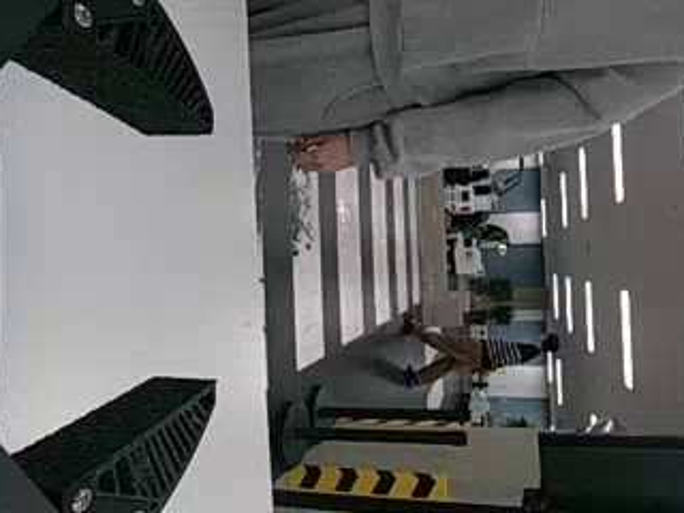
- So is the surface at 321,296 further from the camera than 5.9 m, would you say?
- no
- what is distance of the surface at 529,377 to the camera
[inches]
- About 422.8 in.
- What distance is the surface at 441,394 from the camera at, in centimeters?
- Looks like 812.1 cm.
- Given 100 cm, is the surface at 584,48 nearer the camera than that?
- yes
